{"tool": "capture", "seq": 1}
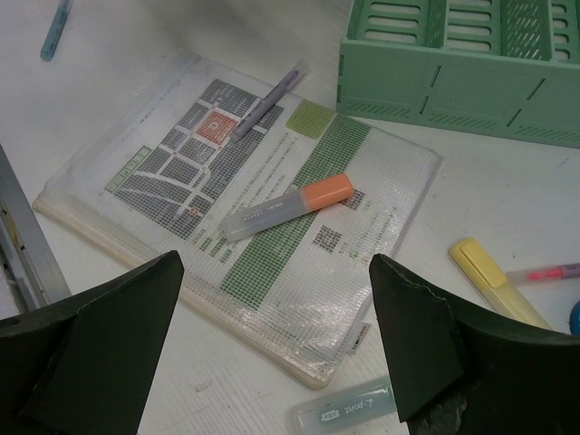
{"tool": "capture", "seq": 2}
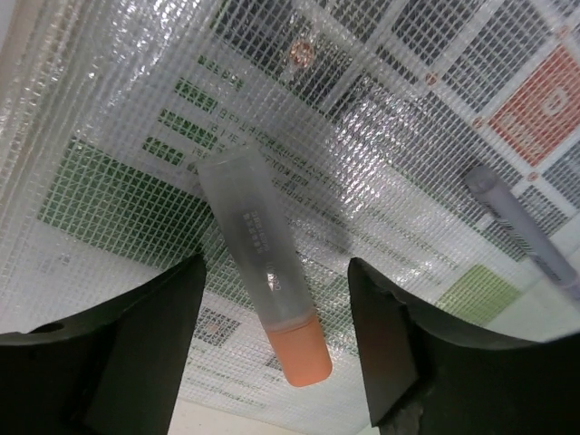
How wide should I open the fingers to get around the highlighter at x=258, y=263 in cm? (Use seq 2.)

2.4 centimeters.

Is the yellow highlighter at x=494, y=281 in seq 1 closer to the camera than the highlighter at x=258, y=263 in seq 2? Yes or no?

No.

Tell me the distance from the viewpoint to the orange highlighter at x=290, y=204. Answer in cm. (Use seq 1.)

31.0 centimeters.

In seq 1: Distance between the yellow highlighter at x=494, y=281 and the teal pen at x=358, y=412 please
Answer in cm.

14.4 centimeters.

